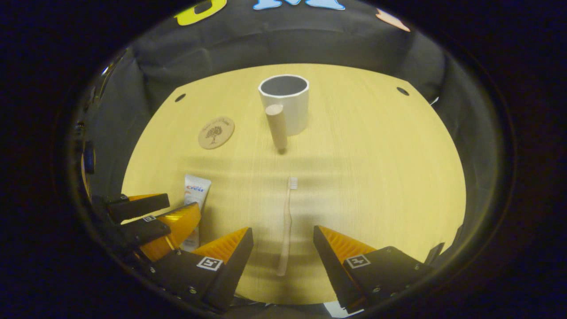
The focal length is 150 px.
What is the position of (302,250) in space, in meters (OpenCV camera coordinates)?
(0.026, 0.141, 0.167)

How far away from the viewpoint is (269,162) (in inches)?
9.30

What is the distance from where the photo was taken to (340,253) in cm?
8.2

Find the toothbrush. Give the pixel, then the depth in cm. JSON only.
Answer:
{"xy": [287, 226], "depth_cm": 18.6}

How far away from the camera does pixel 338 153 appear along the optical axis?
0.23m

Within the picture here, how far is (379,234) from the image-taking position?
6.29 inches

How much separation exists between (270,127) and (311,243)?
190mm

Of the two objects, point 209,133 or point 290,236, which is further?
point 209,133

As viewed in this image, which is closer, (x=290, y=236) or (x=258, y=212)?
(x=290, y=236)

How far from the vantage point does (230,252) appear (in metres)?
0.09

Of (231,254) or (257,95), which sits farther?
(257,95)

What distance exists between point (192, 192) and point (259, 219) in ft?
0.40

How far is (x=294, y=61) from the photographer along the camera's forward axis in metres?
0.46

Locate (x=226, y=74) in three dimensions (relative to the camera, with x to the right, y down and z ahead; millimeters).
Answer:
(-242, -425, 446)

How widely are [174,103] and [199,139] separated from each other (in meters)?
0.34

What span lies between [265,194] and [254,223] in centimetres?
5.4

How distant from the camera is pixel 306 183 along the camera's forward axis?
0.21m

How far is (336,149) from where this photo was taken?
9.23 inches
